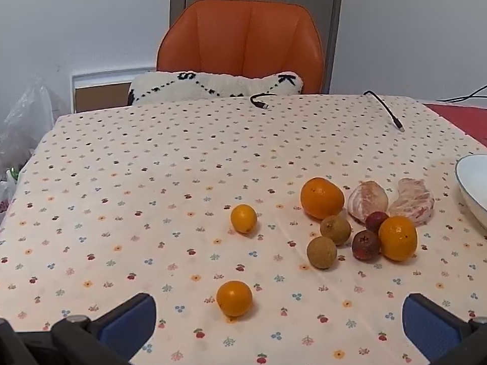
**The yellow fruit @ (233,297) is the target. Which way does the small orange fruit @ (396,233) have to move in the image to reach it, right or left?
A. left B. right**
A.

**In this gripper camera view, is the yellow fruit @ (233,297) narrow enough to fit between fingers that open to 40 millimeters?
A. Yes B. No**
A.

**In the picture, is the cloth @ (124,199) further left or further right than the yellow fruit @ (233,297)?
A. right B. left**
B.

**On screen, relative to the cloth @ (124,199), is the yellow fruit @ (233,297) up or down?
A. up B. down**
B.

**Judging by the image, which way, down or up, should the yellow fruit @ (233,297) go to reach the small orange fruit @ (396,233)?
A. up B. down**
A.

